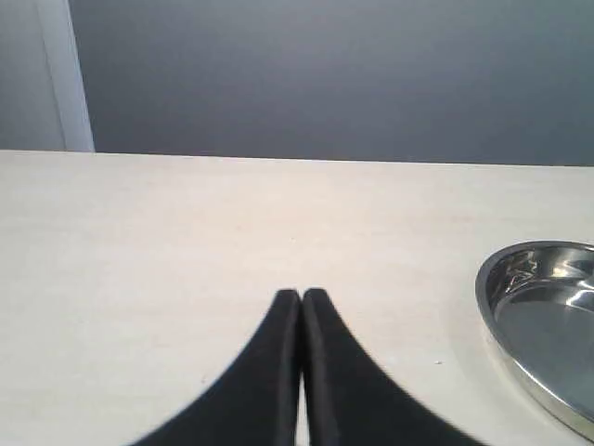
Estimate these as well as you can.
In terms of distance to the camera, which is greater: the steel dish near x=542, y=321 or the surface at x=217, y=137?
surface at x=217, y=137
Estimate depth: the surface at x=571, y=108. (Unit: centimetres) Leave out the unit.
92.1
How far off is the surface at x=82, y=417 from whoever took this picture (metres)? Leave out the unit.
0.312
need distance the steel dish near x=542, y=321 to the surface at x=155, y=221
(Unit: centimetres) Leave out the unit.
41.7
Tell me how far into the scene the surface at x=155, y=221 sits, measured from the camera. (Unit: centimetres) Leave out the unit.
54.2
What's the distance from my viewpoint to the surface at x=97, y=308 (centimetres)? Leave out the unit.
40.6
